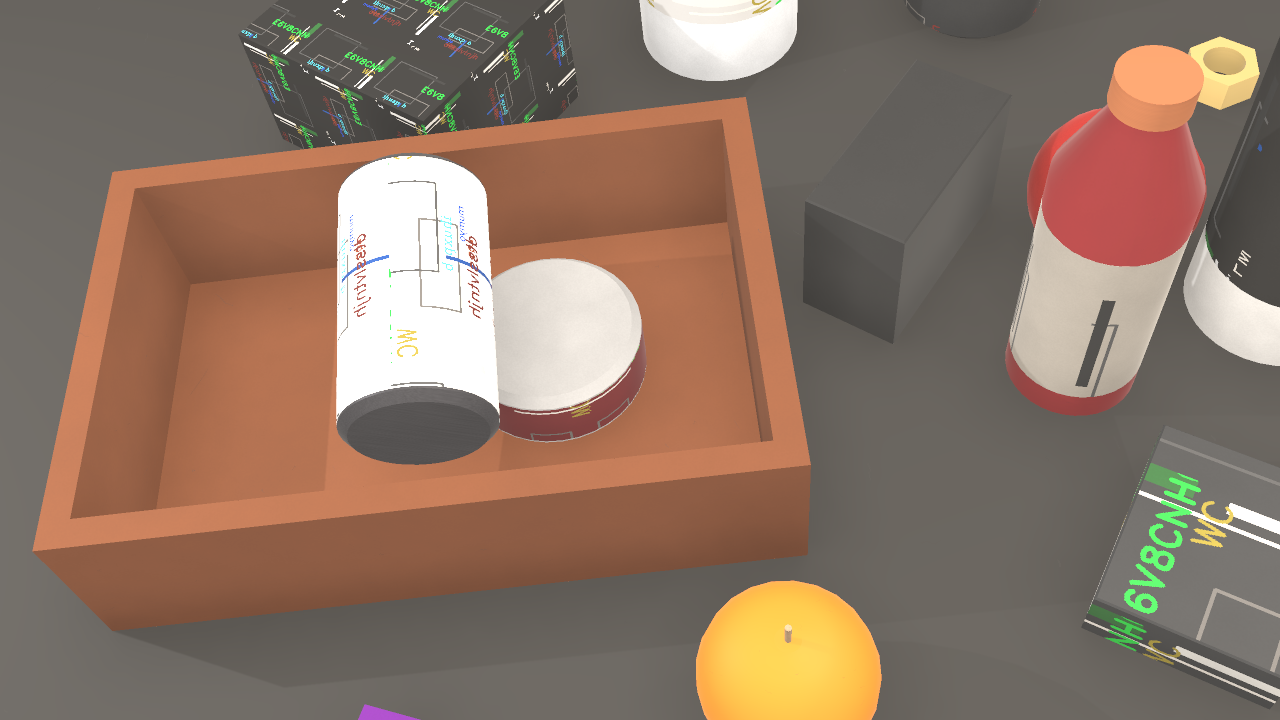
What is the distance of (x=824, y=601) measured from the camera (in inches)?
19.22

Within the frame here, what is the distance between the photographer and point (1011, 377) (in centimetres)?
60.3

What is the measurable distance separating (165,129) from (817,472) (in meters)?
0.423

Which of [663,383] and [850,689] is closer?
[850,689]

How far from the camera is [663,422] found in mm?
604

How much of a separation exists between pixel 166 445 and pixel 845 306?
324mm

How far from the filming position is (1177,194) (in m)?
0.485

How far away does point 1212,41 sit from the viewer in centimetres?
69.4

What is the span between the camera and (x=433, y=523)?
51.6 centimetres

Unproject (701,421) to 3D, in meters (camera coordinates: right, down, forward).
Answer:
(0.028, 0.028, 0.603)

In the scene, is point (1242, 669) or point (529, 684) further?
point (529, 684)

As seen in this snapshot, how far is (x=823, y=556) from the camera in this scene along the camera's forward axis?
1.844 ft

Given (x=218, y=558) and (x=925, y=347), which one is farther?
(x=925, y=347)

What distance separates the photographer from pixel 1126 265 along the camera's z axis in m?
0.505

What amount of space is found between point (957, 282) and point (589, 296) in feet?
0.588

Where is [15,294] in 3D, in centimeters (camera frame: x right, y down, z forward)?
(-32.3, -3.4, 68.7)

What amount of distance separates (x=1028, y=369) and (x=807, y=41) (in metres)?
0.256
